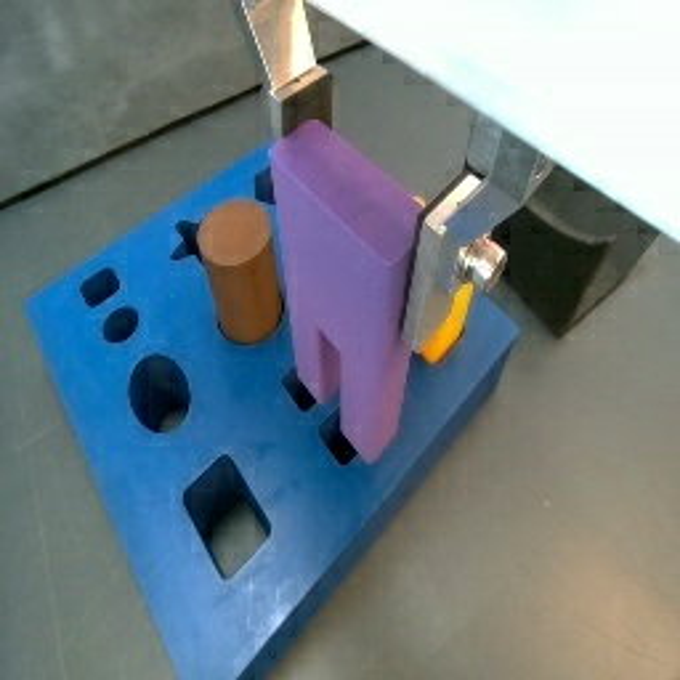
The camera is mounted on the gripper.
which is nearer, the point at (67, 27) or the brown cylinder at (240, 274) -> The brown cylinder at (240, 274).
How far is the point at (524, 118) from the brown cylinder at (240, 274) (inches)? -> Approx. 6.8 in.
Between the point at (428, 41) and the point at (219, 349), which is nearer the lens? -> The point at (428, 41).
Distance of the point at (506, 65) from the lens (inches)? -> Approx. 2.6 in.
